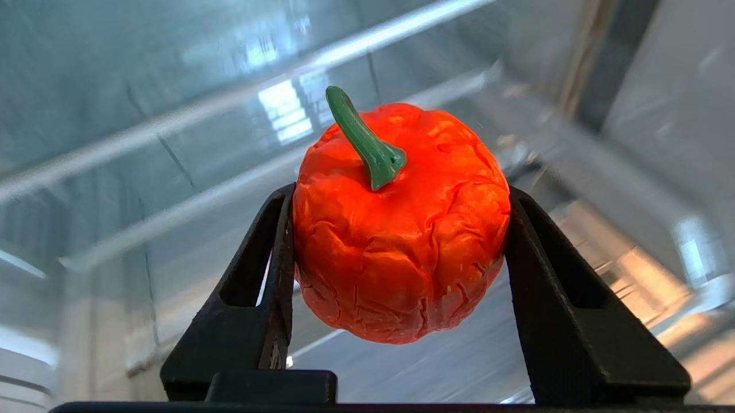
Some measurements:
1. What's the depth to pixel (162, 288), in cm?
33.3 centimetres
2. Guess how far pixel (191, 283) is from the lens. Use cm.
34.0 centimetres
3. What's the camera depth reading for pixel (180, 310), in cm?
33.8 centimetres
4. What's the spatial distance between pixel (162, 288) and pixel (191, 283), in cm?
2.4 centimetres
